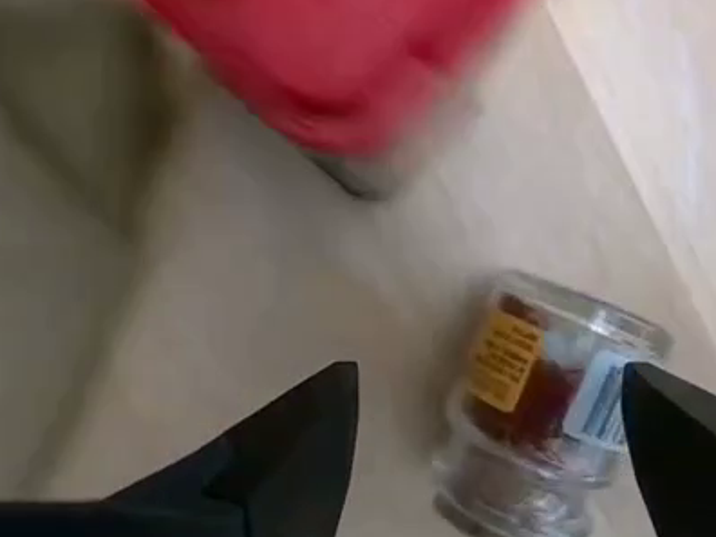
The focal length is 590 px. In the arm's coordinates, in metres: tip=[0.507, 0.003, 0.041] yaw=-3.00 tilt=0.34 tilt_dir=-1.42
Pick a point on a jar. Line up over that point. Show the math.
Jar: at (534, 449)
Where the gripper would land: (484, 364)
Error right in the picture: about 0.011 m
Error up in the picture: about -0.018 m
Picture right, in the arm's axes = (cos(yaw), sin(yaw)) = (cos(-3.00), sin(-3.00)) = (-0.990, -0.141)
Picture up, in the arm's axes = (-sin(yaw), cos(yaw)) = (0.141, -0.990)
Move = error right * picture right + error up * picture up = 0.011 * (-0.990, -0.141) + (-0.018) * (0.141, -0.990) = (-0.013, 0.016) m
Goal = tip + move = (0.507, 0.003) + (-0.013, 0.016) = (0.494, 0.019) m
Length of the move = sqrt((-0.013)^2 + 0.016^2) = 0.021 m
Lined up before the move (within 0.02 m)? 0.021 >= 0.02, so no
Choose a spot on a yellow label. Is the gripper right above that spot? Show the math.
Yellow label: at (507, 349)
Where the gripper would land: (484, 364)
Error right in the picture: about 0.006 m
Error up in the picture: about 0.003 m
Picture right, in the arm's axes = (cos(yaw), sin(yaw)) = (cos(-3.00), sin(-3.00)) = (-0.990, -0.141)
Picture up, in the arm's axes = (-sin(yaw), cos(yaw)) = (0.141, -0.990)
Move = error right * picture right + error up * picture up = 0.006 * (-0.990, -0.141) + 0.003 * (0.141, -0.990) = (-0.006, -0.004) m
Goal = tip + move = (0.507, 0.003) + (-0.006, -0.004) = (0.501, -0.001) m
Length of the move = sqrt((-0.006)^2 + (-0.004)^2) = 0.007 m
Lined up (within 0.02 m)? 0.007 < 0.02, so yes
